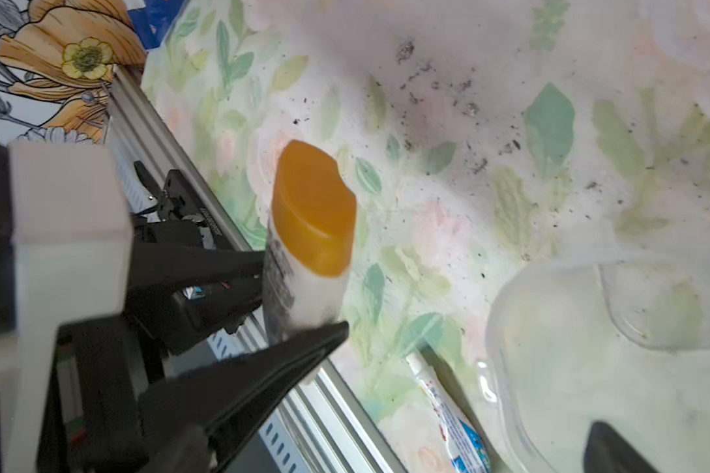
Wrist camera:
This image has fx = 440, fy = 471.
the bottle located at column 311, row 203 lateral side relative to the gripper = left
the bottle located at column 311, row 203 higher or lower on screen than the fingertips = higher
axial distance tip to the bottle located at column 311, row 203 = 6.9 cm
